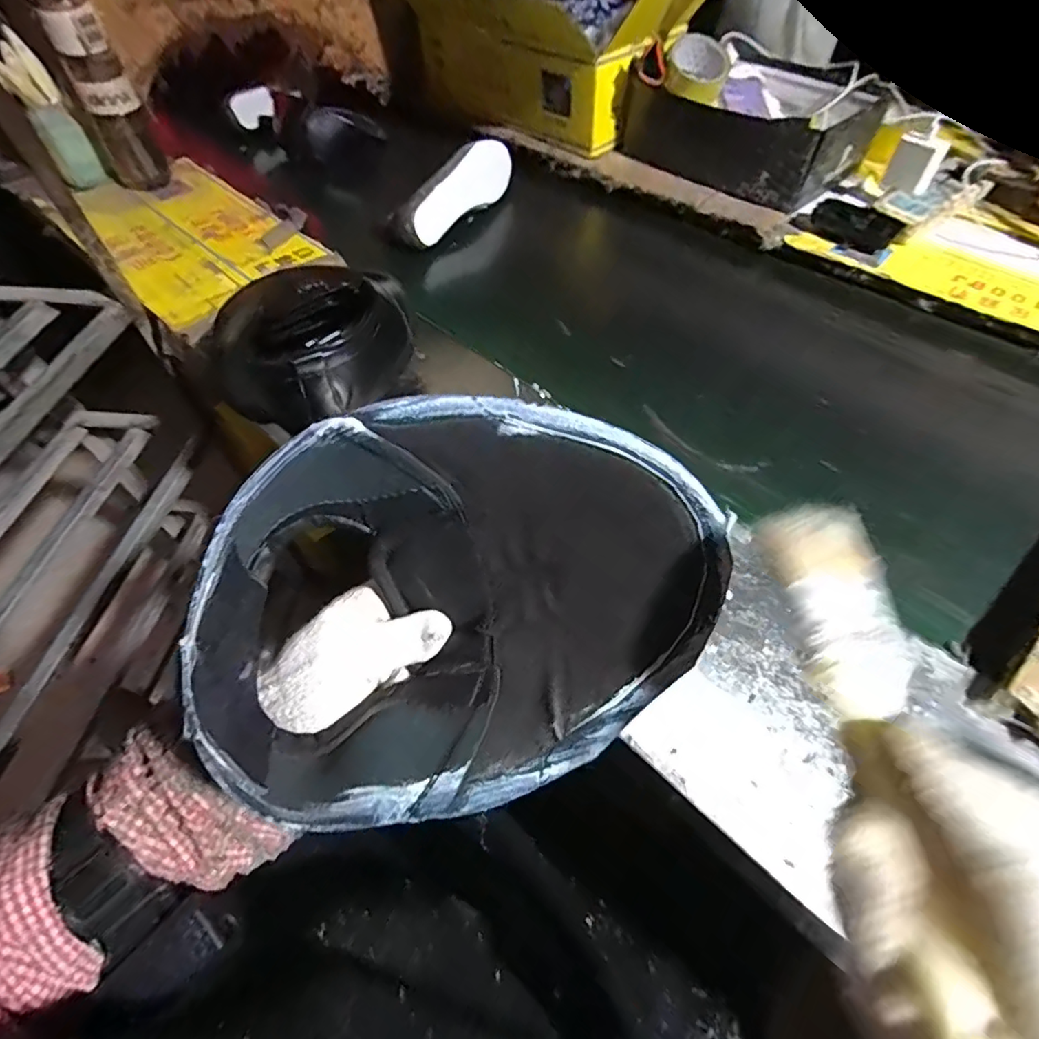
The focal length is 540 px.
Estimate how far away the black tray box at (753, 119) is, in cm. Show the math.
Endpoints: (629, 75), (864, 157)
Physical size ~ 38.7 cm
Size in the image = sqrt((864 - 629)**2 + (157 - 75)**2) = 249 px
Depth = focal length * physical size / size in the image = 540 * 38.7 / 249 = 83.9 cm
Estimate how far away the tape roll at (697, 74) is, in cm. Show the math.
Endpoints: (708, 36), (687, 100)
Physical size ~ 9.7 cm
Size in the image = sqrt((708 - 687)**2 + (100 - 36)**2) = 67 px
Depth = focal length * physical size / size in the image = 540 * 9.7 / 67 = 78.2 cm
